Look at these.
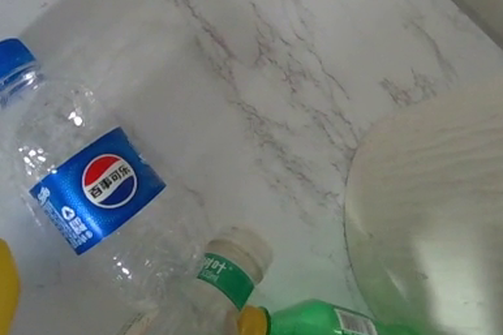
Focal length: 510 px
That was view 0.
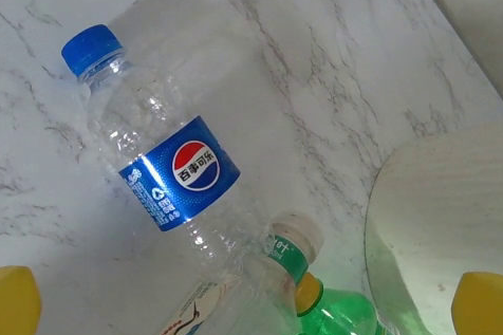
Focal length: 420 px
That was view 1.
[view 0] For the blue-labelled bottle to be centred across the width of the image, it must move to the right.
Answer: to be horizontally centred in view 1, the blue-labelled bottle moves right.
